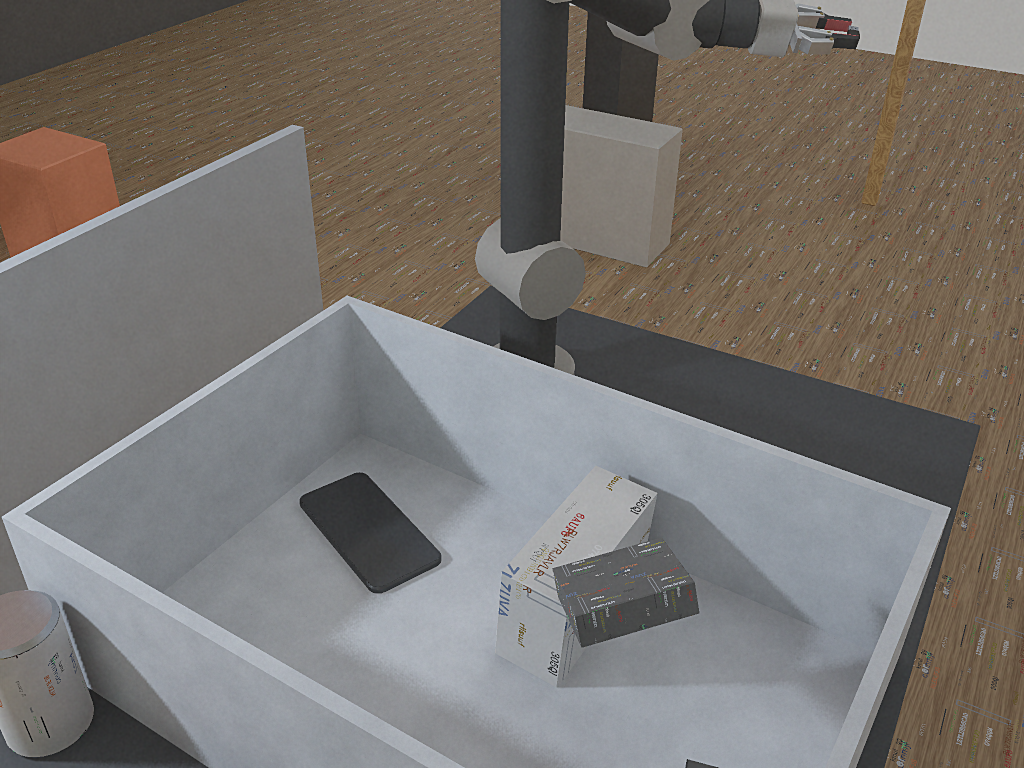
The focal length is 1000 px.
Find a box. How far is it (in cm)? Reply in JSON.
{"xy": [625, 591], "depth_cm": 71.8}
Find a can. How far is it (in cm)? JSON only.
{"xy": [39, 677], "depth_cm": 72.8}
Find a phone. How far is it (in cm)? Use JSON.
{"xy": [370, 532], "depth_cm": 96.8}
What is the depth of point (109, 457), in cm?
80.7
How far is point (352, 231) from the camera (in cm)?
298.2
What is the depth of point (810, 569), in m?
0.859
